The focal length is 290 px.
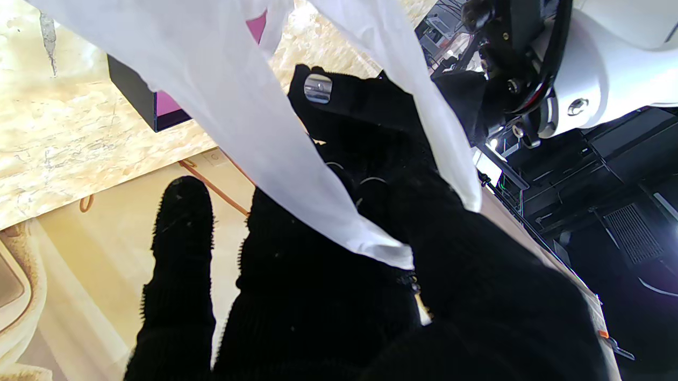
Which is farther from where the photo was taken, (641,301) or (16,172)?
(641,301)

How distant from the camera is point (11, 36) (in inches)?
7.77

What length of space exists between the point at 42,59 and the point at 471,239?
0.337 metres

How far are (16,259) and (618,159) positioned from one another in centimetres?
413.3

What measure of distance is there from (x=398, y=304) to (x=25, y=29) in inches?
12.29

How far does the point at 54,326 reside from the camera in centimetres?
30.8

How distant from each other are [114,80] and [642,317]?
3.254 meters

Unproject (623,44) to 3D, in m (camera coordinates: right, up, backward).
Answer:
(0.147, 0.076, -0.154)

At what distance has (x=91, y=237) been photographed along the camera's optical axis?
383mm

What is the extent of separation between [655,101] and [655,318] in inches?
117.32

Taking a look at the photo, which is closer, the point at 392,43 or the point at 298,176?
the point at 298,176

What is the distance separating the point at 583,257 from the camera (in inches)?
110.93

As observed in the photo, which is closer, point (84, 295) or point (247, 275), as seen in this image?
point (247, 275)

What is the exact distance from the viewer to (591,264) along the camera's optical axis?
2.719m

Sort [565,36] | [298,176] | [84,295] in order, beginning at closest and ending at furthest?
[298,176] → [565,36] → [84,295]

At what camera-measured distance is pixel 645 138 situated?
2.838 meters

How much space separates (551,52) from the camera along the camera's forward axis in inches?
6.19

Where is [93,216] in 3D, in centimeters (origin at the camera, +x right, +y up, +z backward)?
(-34.8, -3.7, -39.9)

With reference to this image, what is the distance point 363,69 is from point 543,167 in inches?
150.50

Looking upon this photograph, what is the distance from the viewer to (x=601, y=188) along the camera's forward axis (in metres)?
2.991

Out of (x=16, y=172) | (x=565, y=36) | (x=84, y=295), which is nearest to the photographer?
(x=565, y=36)

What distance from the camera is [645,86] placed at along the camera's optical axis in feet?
0.533

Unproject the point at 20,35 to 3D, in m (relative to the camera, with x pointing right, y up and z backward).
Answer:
(-0.236, 0.115, -0.201)
